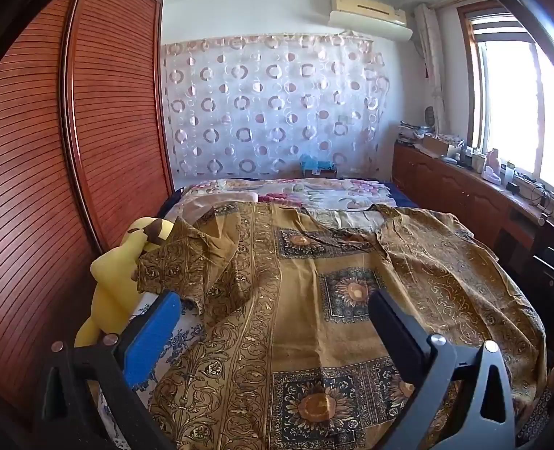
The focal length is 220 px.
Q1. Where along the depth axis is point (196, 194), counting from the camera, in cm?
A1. 129cm

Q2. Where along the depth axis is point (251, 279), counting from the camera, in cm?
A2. 30cm

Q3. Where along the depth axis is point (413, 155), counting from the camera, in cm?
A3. 179cm

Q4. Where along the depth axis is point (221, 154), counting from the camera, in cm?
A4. 207cm

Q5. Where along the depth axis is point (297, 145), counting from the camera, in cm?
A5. 207cm

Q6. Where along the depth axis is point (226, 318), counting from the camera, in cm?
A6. 21cm

